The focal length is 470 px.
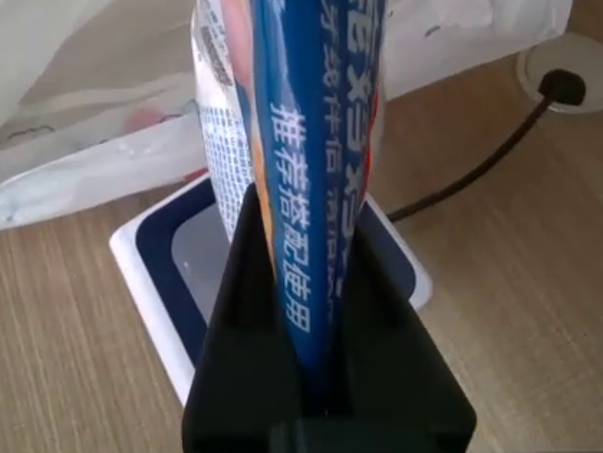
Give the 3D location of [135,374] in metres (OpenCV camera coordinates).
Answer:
(-0.077, 0.069, 0.211)

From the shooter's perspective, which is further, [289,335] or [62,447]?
[62,447]

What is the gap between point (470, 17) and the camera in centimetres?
21.8

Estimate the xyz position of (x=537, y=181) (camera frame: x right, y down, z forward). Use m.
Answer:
(0.123, -0.024, 0.261)

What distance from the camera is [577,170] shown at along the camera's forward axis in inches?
10.41

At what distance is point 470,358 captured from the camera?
0.734 ft

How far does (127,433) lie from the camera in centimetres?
20.2

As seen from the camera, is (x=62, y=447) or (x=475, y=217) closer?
(x=62, y=447)

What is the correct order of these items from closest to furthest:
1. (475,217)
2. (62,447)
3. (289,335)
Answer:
1. (289,335)
2. (62,447)
3. (475,217)

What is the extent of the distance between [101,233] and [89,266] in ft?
0.060

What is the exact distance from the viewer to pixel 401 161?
0.260 meters

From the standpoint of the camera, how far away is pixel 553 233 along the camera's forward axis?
0.819ft

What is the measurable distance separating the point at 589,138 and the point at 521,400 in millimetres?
148

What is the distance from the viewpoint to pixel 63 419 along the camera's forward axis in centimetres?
20.2

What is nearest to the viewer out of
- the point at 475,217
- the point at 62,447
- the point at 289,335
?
the point at 289,335

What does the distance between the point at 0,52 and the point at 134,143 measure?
0.100 meters

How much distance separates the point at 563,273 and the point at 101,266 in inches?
8.97

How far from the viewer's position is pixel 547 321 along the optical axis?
232 mm

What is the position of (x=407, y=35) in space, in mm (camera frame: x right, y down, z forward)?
(46, -85, 213)

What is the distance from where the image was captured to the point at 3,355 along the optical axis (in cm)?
21.1

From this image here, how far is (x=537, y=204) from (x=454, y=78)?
0.087m

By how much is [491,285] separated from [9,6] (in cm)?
26.8

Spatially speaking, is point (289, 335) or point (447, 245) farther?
point (447, 245)
